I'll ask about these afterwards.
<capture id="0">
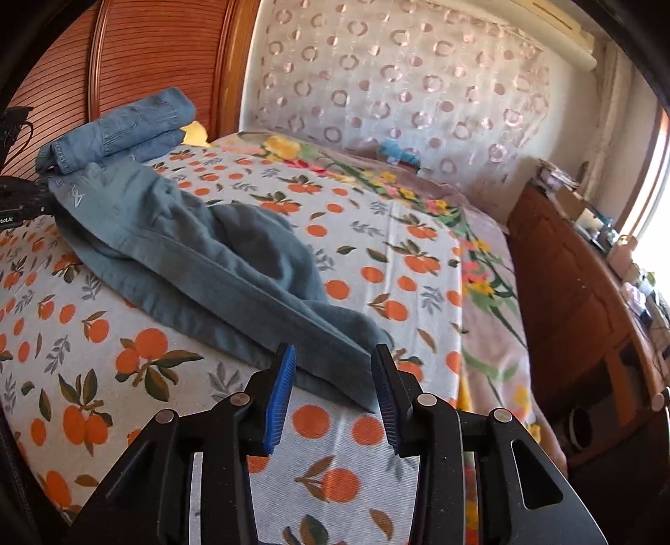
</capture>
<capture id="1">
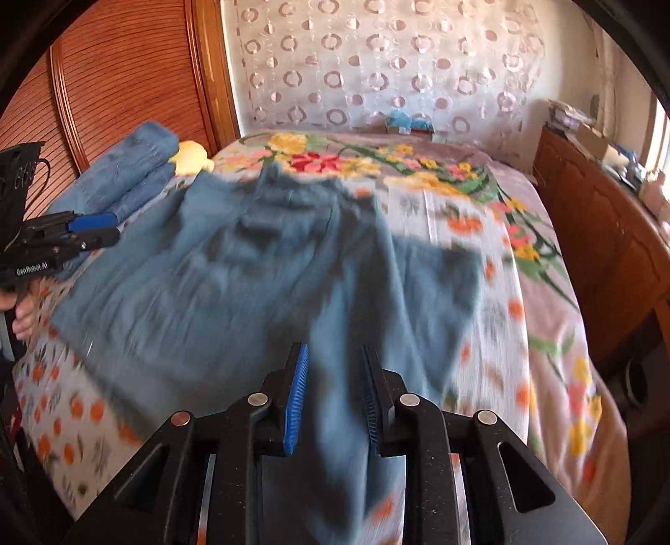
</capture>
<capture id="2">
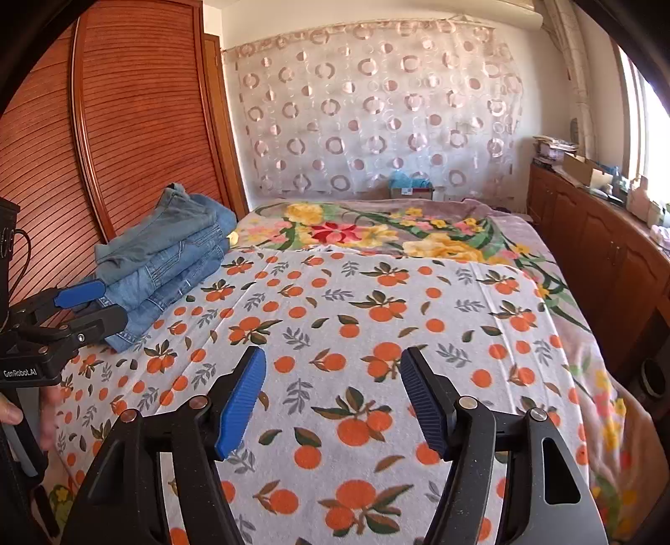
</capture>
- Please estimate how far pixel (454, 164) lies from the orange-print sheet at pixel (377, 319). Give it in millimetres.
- 1888 mm
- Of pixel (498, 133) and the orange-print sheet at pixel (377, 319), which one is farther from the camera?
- pixel (498, 133)
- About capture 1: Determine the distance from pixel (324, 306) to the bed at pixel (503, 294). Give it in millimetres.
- 148 mm
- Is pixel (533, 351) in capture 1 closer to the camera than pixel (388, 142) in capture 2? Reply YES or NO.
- YES
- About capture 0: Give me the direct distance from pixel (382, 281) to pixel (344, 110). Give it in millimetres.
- 1937 mm
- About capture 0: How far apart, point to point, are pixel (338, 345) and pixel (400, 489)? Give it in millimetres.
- 101 mm
